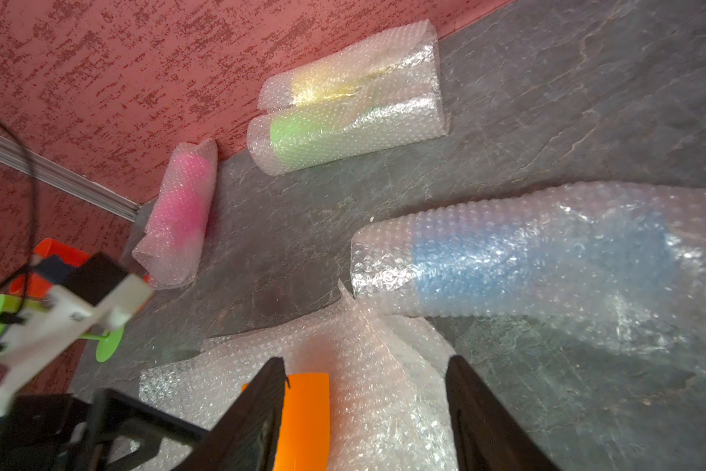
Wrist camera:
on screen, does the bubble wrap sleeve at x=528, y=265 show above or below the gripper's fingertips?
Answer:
In the picture, the bubble wrap sleeve at x=528, y=265 is above the gripper's fingertips.
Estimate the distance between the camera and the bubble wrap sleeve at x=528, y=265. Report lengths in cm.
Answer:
The depth is 20.8 cm.
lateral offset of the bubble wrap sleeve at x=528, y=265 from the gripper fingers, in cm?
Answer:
Looks like 12.3 cm to the right.
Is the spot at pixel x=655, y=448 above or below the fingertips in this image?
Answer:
The spot at pixel x=655, y=448 appears below the fingertips in the image.
